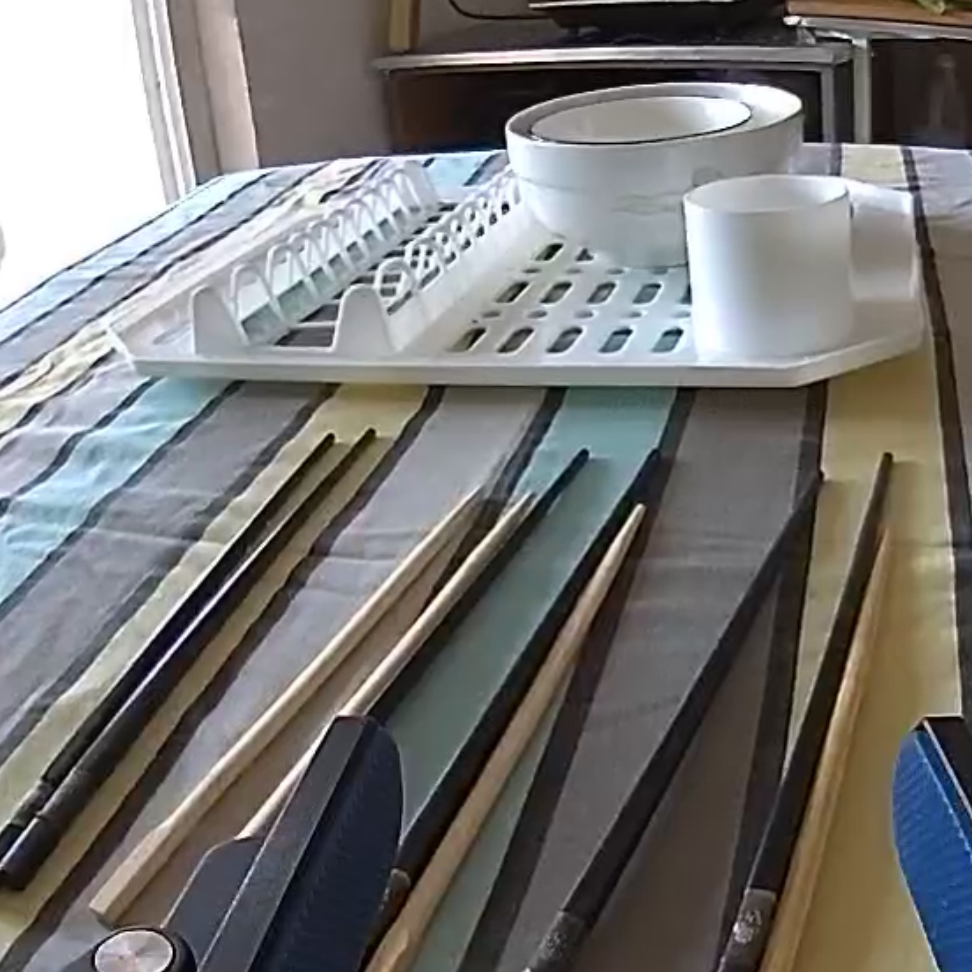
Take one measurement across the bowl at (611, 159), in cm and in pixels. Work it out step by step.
Real size ≈ 13.0 cm
Opposite edges: (518, 180), (787, 169)
Size in pixels = √((787 − 518)² + (180 − 169)²) = 269 px
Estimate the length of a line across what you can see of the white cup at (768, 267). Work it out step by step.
Real size ≈ 6.3 cm
Opposite edges: (688, 269), (850, 266)
Size in pixels = √((850 − 688)² + (269 − 266)²) = 162 px
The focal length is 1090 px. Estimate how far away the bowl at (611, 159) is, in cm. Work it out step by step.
Distance = focal length × real size / size in pixels = 1090 × 13.0 / 269 = 52.7 cm
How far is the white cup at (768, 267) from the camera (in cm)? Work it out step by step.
Distance = focal length × real size / size in pixels = 1090 × 6.3 / 162 = 42.4 cm
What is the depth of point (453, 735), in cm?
26.6
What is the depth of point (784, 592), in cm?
31.1
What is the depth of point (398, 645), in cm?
29.3
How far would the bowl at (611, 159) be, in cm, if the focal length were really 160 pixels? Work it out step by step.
Distance = focal length × real size / size in pixels = 160 × 13.0 / 269 = 7.7 cm
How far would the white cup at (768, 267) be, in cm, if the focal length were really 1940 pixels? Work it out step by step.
Distance = focal length × real size / size in pixels = 1940 × 6.3 / 162 = 75.4 cm
